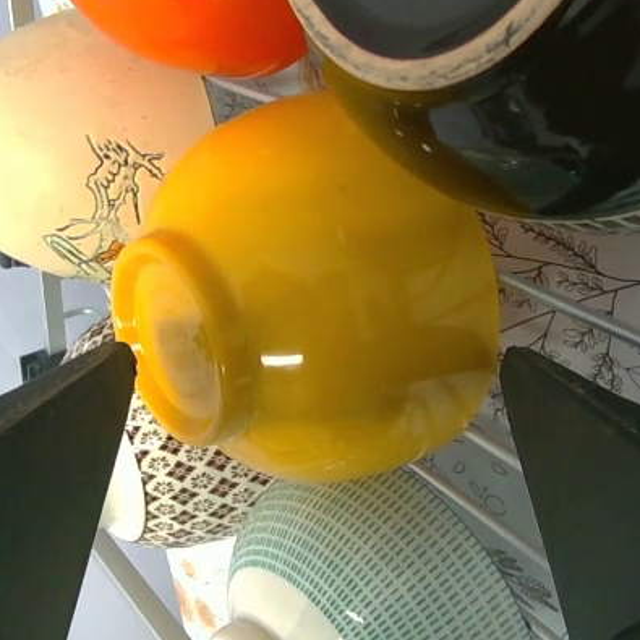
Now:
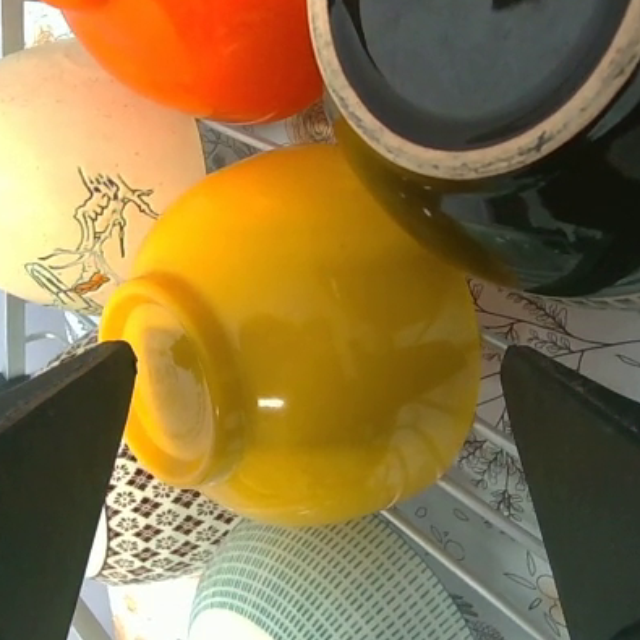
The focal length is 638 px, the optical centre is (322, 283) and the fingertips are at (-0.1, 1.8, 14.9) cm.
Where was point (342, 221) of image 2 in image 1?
[344, 165]
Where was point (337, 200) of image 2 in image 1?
[339, 144]
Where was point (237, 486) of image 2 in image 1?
[255, 443]
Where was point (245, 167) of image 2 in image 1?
[245, 120]
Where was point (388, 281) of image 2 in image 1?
[396, 224]
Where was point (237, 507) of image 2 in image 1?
[265, 468]
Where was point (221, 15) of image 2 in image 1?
out of view
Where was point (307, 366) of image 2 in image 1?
[310, 322]
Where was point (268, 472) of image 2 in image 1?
[284, 428]
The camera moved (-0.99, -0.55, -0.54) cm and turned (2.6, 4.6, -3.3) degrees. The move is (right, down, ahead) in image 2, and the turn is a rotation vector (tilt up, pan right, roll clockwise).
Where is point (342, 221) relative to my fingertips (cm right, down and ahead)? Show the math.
Same point in image 1: (344, 165)
Lens distortion: small
Without the rotation = (344, 165) rotated by (-2.6, -4.6, 3.3) degrees = (299, 195)
Disparity in x = 299 − 342 = -43 px
Pixels from centre = 299 − 322 = -23 px
Depth = (focal length × move right − pixels from centre × move ahead) / disparity = (638 × (-0.99) − (-23) × (-0.54)) / (-43) = (-631.62 − 12.42) / (-43) = -644.04 / (-43) = 15.0 cm
Right of the camera = (x − centre x) × depth / focal length = (342 − 322) × 15.0 / 638 = 0.5 cm
Down from the camera = (y − centre y) × depth / focal length = (221 − 283) × 15.0 / 638 = -1.5 cm
Offset = (right, down, depth) − fingertips = (0.5, -1.5, 15.0) − (-0.1, 1.8, 14.9) = (0.6, -3.3, 0.1) cm
Is that point where the fingertips would close? no
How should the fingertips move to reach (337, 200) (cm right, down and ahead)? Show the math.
Same point in image 1: (339, 144)
Lens distortion: small
Without the rotation = (339, 144) rotated by (-2.6, -4.6, 3.3) degrees = (295, 174)
Disparity in x = 295 − 337 = -42 px
Pixels from centre = 295 − 322 = -27 px
Depth = (focal length × move right − pixels from centre × move ahead) / disparity = (638 × (-0.99) − (-27) × (-0.54)) / (-42) = (-631.62 − 14.58) / (-42) = -646.2 / (-42) = 15.4 cm
Right of the camera = (x − centre x) × depth / focal length = (337 − 322) × 15.4 / 638 = 0.4 cm
Down from the camera = (y − centre y) × depth / focal length = (200 − 283) × 15.4 / 638 = -2.0 cm
Offset = (right, down, depth) − fingertips = (0.4, -2.0, 15.4) − (-0.1, 1.8, 14.9) = (0.5, -3.8, 0.5) cm
Is that point where the fingertips would close? no
